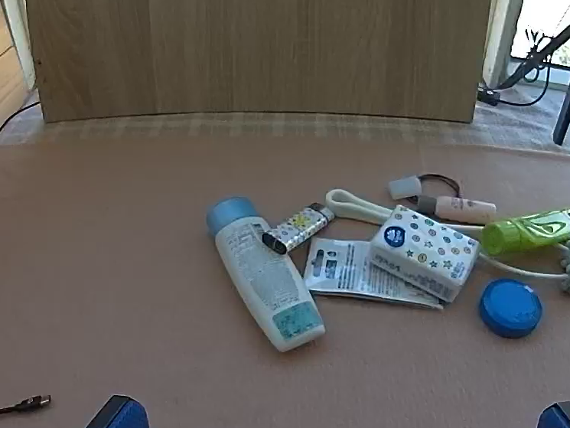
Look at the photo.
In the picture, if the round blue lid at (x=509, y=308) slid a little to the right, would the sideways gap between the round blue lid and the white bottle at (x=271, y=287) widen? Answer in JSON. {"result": "yes"}
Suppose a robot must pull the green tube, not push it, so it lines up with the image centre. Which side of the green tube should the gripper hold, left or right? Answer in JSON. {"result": "left"}
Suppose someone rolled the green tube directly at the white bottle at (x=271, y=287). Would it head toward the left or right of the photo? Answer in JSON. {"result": "left"}
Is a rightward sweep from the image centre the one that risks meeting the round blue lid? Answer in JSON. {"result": "yes"}
